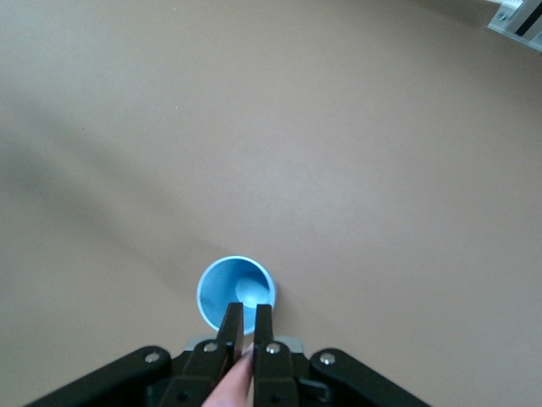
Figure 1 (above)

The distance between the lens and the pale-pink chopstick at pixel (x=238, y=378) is 11.0 cm.
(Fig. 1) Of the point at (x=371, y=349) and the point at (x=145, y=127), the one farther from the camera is the point at (x=145, y=127).
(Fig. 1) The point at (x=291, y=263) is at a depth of 43.0 cm.
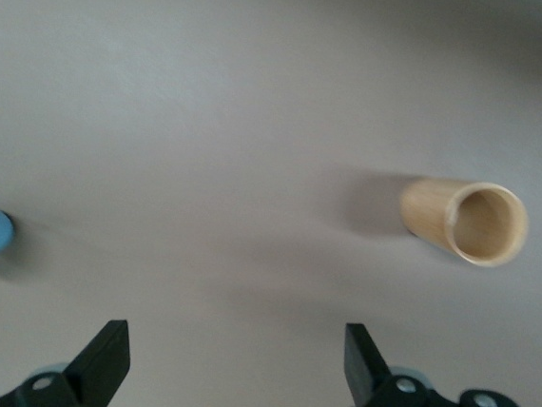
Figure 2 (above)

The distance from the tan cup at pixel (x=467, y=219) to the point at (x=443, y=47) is 22.0 cm.
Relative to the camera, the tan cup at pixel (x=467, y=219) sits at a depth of 45.3 cm.
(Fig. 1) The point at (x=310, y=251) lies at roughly 43.0 cm from the camera.
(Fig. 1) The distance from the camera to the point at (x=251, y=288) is 42.4 cm.
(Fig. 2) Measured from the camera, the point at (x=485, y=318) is 51.2 cm away.
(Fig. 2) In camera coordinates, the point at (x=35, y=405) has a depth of 9.5 cm.
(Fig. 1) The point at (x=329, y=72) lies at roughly 47.3 cm from the camera.
